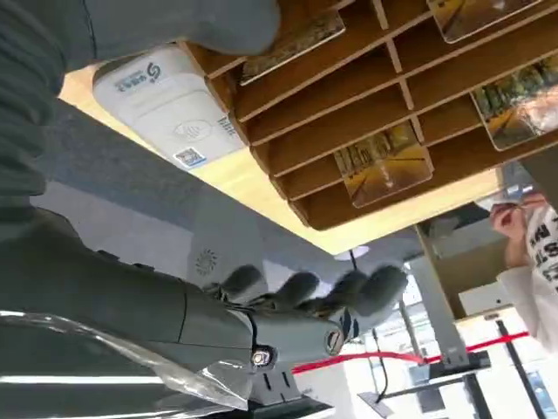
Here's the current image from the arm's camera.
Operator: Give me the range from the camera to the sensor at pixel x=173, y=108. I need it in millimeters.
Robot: In camera coordinates, the sensor at pixel x=173, y=108 has a depth of 300 mm.
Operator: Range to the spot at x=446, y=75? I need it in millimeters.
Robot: The z-distance from the camera to the spot at x=446, y=75 is 223 mm.
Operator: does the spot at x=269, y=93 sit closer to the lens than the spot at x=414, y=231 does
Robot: yes
